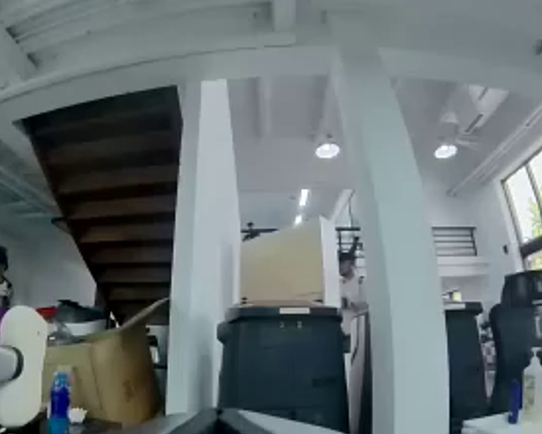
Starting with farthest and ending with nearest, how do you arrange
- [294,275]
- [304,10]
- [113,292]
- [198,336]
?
[113,292]
[294,275]
[304,10]
[198,336]

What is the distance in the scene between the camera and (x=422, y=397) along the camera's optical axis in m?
0.86

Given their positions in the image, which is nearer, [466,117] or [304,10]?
[304,10]

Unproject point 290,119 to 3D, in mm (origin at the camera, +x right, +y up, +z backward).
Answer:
(402, 1886, -5831)

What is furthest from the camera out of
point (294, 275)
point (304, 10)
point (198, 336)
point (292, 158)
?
point (292, 158)

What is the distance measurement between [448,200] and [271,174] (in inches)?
159.79

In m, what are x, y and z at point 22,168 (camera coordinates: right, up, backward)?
(-2.480, 0.594, -2.437)

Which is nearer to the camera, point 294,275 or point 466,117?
point 294,275

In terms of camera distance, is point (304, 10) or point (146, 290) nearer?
point (304, 10)

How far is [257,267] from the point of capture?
9.207ft

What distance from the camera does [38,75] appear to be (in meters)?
1.51

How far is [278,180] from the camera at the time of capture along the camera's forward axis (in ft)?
21.76

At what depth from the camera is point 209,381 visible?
142.3cm

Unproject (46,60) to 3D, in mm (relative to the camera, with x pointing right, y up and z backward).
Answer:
(-1412, 1106, -1566)

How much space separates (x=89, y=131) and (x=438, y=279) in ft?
7.70

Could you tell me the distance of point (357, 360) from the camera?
4.923ft

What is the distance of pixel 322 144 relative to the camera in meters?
6.23

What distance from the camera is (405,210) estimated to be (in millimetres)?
1137

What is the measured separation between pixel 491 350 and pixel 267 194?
19.413ft

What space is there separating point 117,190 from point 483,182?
7.22 metres

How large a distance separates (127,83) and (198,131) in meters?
0.59

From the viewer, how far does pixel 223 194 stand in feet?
8.12

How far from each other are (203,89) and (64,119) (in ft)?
3.73
